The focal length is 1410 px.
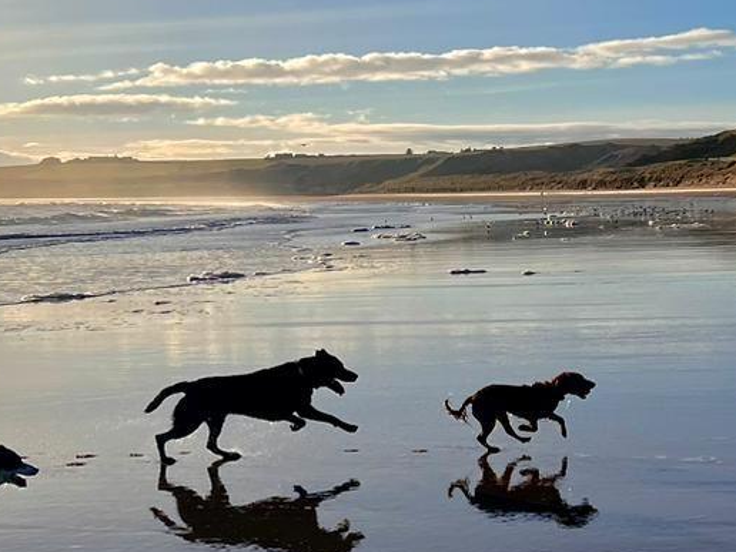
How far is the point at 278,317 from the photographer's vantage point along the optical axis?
19023 mm

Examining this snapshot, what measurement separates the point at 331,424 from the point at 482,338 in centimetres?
505

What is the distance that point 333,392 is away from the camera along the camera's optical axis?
13008mm

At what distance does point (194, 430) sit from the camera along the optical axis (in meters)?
10.3

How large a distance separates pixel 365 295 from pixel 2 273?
11400 millimetres

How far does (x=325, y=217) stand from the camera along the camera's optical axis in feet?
250

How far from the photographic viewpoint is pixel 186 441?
1085cm

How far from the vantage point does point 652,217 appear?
182 ft

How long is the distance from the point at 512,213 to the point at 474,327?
57.0 metres

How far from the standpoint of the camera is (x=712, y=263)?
26.2m

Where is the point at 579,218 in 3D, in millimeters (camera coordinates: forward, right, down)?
(57280, 8725, -2352)

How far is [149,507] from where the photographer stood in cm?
846

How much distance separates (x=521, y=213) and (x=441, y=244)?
34707 millimetres

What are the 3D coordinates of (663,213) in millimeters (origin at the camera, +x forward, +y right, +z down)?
(60772, 12966, -2750)

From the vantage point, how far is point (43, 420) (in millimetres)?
11437

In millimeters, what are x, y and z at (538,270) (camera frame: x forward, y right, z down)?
(26225, 3209, -114)
